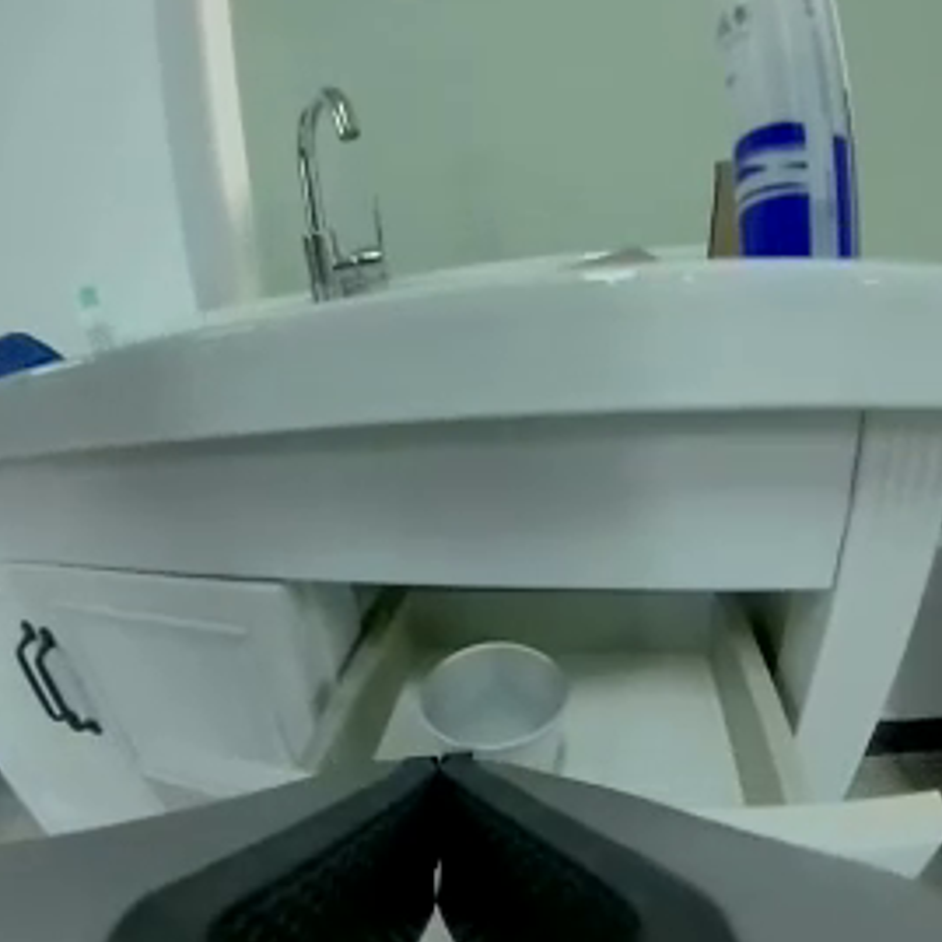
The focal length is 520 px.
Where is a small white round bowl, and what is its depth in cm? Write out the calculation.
Location: (492, 698)
Opposite edges: (421, 696), (565, 696)
Span in the image = 565 - 421 = 144 px
True span ≈ 8.5 cm
Depth = focal length * true span / span in the image = 520 * 8.5 / 144 = 30.7 cm
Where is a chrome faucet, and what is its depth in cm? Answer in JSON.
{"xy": [320, 257], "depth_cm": 60.4}
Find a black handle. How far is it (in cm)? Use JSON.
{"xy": [54, 677], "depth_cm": 42.8}
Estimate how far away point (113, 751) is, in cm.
46.1
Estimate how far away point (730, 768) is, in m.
0.286
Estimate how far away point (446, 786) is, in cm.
9.8
